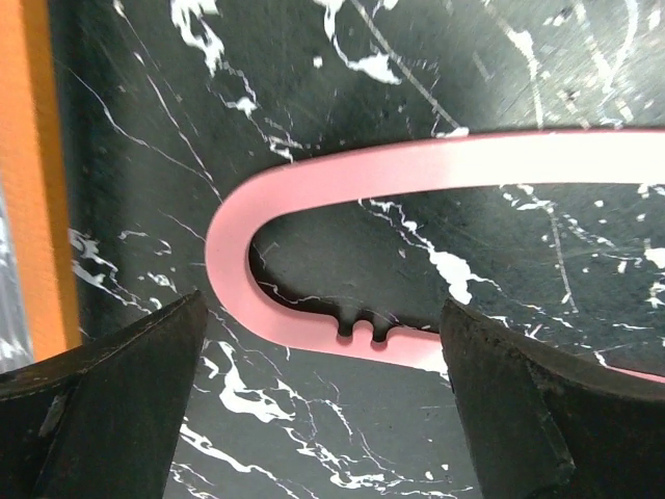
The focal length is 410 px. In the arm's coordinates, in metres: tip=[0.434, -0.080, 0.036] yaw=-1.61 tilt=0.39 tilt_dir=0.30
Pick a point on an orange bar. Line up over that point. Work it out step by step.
Orange bar: pixel (31, 153)
Where the gripper would land: (327, 275)
Offset right in the picture ≈ -0.094 m
Offset up in the picture ≈ 0.053 m
Picture right, in the arm's axes = (cos(yaw), sin(yaw)) = (cos(-1.61), sin(-1.61)) = (-0.039, -0.999)
Picture up, in the arm's axes = (-sin(yaw), cos(yaw)) = (0.999, -0.039)
Move = offset right × picture right + offset up × picture up = -0.094 × (-0.039, -0.999) + 0.053 × (0.999, -0.039) = (0.057, 0.092) m
Goal = tip + move = (0.434, -0.080) + (0.057, 0.092) = (0.491, 0.012) m
Length of the move = √(0.057² + 0.092²) = 0.108 m
Lined up before moving (within 0.02 m)? 0.108 ≥ 0.02, so no
